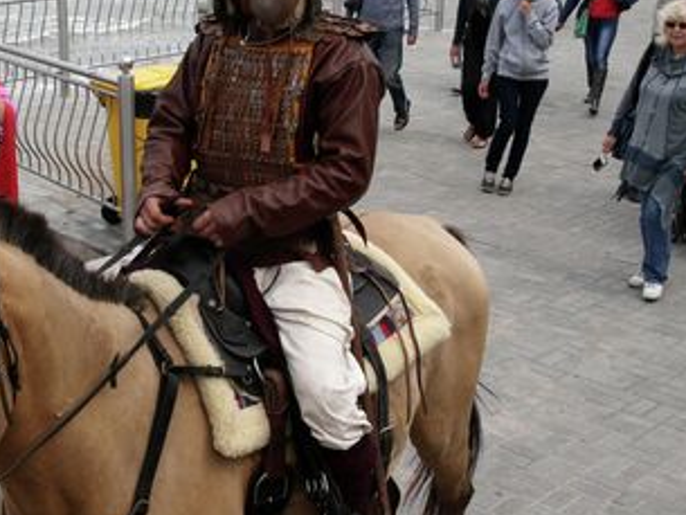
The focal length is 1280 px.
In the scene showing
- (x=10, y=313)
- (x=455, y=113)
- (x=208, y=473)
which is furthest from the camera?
(x=455, y=113)

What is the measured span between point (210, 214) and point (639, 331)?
5.38 m

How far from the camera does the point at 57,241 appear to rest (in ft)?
11.5

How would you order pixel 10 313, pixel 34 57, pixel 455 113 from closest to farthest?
pixel 10 313
pixel 34 57
pixel 455 113

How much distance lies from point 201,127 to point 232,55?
0.26m

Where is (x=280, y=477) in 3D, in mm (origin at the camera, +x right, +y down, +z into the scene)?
(-199, 697, 4060)

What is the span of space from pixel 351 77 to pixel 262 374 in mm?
957

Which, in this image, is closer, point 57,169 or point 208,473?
point 208,473

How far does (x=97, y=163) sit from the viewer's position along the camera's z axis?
10478mm

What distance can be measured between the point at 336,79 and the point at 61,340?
3.95 feet

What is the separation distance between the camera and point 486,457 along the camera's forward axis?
6.87 m

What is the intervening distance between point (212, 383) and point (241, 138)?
79 centimetres

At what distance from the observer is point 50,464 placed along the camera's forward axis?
3.42 m

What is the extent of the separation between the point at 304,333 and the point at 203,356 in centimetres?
35

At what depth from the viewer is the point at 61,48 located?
43.9ft

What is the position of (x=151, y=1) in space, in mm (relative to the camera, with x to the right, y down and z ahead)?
(-2207, -2965, 14967)

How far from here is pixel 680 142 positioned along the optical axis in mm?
8883

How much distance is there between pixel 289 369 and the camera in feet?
13.1

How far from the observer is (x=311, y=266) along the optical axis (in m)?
4.17

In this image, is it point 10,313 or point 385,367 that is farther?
point 385,367

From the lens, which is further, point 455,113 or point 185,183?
point 455,113

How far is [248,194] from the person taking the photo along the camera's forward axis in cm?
386

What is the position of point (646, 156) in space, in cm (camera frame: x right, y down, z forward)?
(215, -72, 902)
